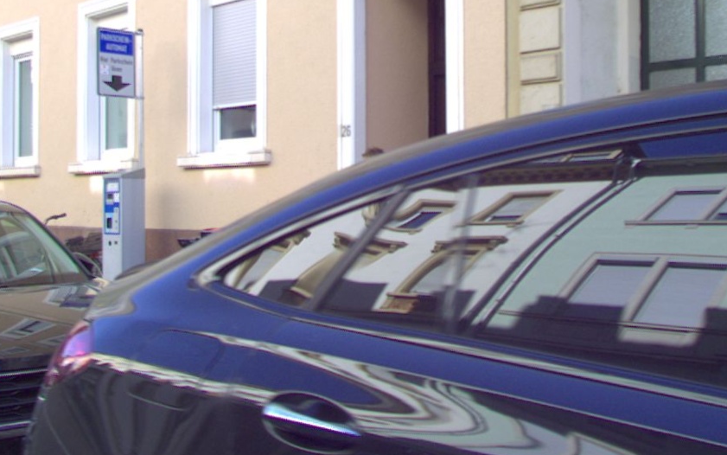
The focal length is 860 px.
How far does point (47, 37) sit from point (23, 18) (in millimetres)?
800

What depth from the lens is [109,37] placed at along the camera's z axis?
30.8 ft

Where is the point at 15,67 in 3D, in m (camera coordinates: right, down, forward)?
(-5.29, -2.35, 12.90)

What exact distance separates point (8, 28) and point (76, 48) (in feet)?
6.84

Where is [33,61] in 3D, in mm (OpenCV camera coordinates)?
(-4670, -2269, 12021)

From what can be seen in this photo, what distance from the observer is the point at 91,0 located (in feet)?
36.0

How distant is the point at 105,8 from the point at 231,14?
7.57 feet

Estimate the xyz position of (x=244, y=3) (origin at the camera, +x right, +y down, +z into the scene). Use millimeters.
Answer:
(-1317, -2364, 9259)

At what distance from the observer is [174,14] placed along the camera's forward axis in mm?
9753

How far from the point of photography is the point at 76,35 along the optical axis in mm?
11208

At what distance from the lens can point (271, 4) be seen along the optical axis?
866 cm

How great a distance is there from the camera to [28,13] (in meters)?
12.1

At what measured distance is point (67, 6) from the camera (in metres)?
11.4

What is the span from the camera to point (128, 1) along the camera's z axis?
34.0ft

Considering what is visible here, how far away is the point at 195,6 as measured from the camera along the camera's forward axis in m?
9.53
